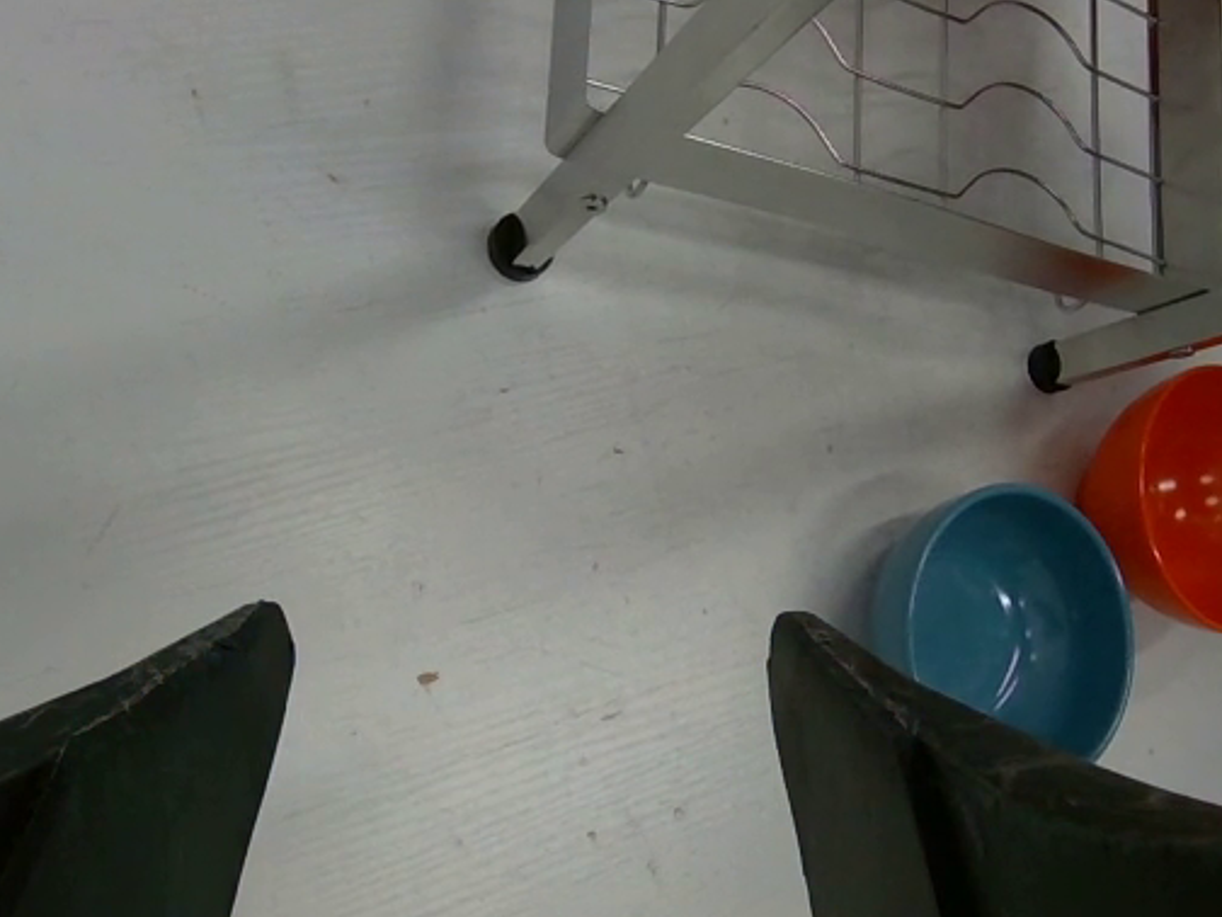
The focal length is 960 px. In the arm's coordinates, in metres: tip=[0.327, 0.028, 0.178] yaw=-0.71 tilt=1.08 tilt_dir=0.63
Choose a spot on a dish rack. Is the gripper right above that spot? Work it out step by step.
Dish rack: at (849, 32)
Where the gripper would land: (344, 650)
Offset right in the image ≈ 0.204 m
Offset up in the image ≈ 0.265 m
Image right, in the arm's axes = (cos(yaw), sin(yaw)) = (cos(-0.71), sin(-0.71)) = (0.758, -0.652)
Image up, in the arm's axes = (-sin(yaw), cos(yaw)) = (0.652, 0.758)
Move = offset right · image right + offset up · image up = 0.204 · (0.758, -0.652) + 0.265 · (0.652, 0.758) = (0.327, 0.068) m
Goal = tip + move = (0.327, 0.028) + (0.327, 0.068) = (0.654, 0.096) m
Distance to move = √(0.327² + 0.068²) = 0.334 m
Lined up (within 0.02 m)? 0.334 ≥ 0.02, so no
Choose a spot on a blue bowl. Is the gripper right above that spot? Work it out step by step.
Blue bowl: at (1000, 600)
Where the gripper would land: (344, 650)
Offset right in the image ≈ 0.270 m
Offset up in the image ≈ 0.023 m
Image right, in the arm's axes = (cos(yaw), sin(yaw)) = (cos(-0.71), sin(-0.71)) = (0.758, -0.652)
Image up, in the arm's axes = (-sin(yaw), cos(yaw)) = (0.652, 0.758)
Move = offset right · image right + offset up · image up = 0.270 · (0.758, -0.652) + 0.023 · (0.652, 0.758) = (0.220, -0.159) m
Goal = tip + move = (0.327, 0.028) + (0.220, -0.159) = (0.547, -0.131) m
Distance to move = √(0.220² + (-0.159)²) = 0.271 m
Lined up (within 0.02 m)? 0.271 ≥ 0.02, so no
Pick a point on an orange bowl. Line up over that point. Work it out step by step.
Orange bowl: at (1198, 481)
Where the gripper would land: (344, 650)
Offset right in the image ≈ 0.375 m
Offset up in the image ≈ 0.078 m
Image right, in the arm's axes = (cos(yaw), sin(yaw)) = (cos(-0.71), sin(-0.71)) = (0.758, -0.652)
Image up, in the arm's axes = (-sin(yaw), cos(yaw)) = (0.652, 0.758)
Move = offset right · image right + offset up · image up = 0.375 · (0.758, -0.652) + 0.078 · (0.652, 0.758) = (0.335, -0.185) m
Goal = tip + move = (0.327, 0.028) + (0.335, -0.185) = (0.662, -0.157) m
Distance to move = √(0.335² + (-0.185)²) = 0.383 m
Already lined up (within 0.02 m)? 0.383 ≥ 0.02, so no
